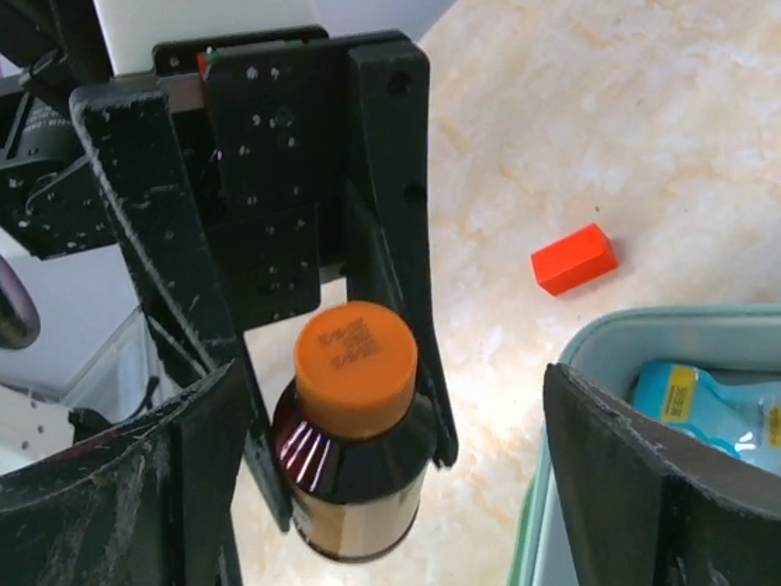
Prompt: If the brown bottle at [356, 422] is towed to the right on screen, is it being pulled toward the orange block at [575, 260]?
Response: yes

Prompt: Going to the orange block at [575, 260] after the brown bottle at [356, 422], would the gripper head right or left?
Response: right

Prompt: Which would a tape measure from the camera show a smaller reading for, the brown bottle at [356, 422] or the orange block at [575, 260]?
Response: the brown bottle

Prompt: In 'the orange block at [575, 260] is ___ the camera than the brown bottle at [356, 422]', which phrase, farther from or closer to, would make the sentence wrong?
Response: closer to

